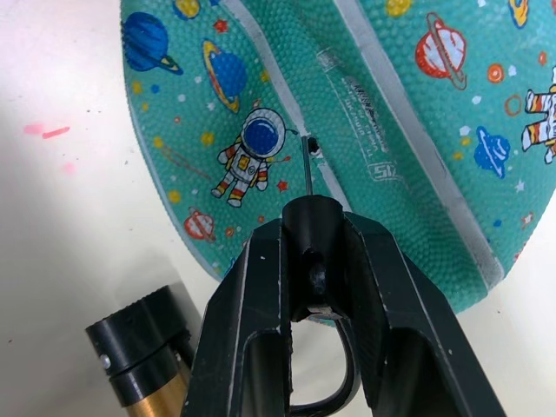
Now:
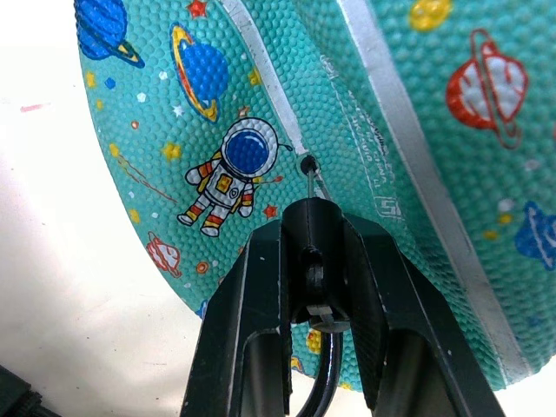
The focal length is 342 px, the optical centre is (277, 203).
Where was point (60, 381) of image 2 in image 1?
[87, 353]
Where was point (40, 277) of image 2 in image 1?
[58, 258]
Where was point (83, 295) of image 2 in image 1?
[101, 271]
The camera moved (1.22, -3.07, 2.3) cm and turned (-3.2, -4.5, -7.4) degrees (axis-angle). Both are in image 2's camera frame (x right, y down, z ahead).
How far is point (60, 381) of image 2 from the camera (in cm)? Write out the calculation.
Match in image 1: (87, 353)
Lens distortion: small
Without the rotation = (87, 353) rotated by (3.2, 4.5, 7.4) degrees = (109, 303)
Disparity in y = 303 - 381 = -78 px
Pixels from centre = 303 - 203 = 100 px
Depth = (focal length * move down - pixels from centre * move ahead) / disparity = (342 * (-3.07) - 100 * 2.3) / (-78) = (-1049.94 - 230) / (-78) = -1279.94 / (-78) = 16.4 cm
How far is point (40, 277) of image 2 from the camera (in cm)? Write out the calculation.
Match in image 1: (58, 258)
Lens distortion: small
Without the rotation = (58, 258) rotated by (3.2, 4.5, 7.4) degrees = (91, 211)
Disparity in y = 211 - 277 = -66 px
Pixels from centre = 211 - 203 = 8 px
Depth = (focal length * move down - pixels from centre * move ahead) / disparity = (342 * (-3.07) - 8 * 2.3) / (-66) = (-1049.94 - 18.4) / (-66) = -1068.34 / (-66) = 16.2 cm
